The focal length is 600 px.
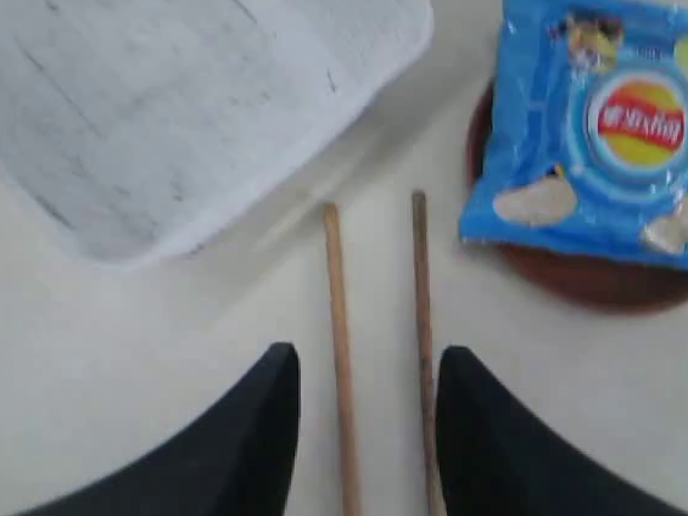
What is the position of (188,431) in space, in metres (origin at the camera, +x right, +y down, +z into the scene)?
(-0.021, 0.024, 0.083)

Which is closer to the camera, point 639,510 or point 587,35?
point 639,510

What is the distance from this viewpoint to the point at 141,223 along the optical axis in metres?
0.278

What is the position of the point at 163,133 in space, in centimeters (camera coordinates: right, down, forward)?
(-8.7, -6.0, 28.9)

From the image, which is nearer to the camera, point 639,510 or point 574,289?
point 639,510

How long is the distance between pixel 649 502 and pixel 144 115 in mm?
274

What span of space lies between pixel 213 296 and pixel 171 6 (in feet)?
0.480

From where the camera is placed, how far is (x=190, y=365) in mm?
277

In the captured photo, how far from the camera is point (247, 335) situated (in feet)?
0.923

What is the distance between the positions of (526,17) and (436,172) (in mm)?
81

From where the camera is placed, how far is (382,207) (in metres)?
0.296

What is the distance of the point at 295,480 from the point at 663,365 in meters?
0.187

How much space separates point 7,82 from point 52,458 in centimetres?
17.4

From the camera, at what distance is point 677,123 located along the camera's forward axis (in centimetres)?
26.6

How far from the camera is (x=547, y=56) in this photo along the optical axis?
0.269 meters

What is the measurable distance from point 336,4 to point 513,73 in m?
0.096

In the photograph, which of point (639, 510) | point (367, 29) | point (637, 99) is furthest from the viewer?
point (367, 29)

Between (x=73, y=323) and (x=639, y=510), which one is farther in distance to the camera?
(x=73, y=323)

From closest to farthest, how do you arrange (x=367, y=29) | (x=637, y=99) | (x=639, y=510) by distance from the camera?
(x=639, y=510), (x=637, y=99), (x=367, y=29)

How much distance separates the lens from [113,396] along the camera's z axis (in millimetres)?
272

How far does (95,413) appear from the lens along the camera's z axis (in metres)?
0.271

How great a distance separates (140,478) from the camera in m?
0.069

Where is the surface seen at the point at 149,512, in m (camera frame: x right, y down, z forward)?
(-0.019, 0.025, 0.061)
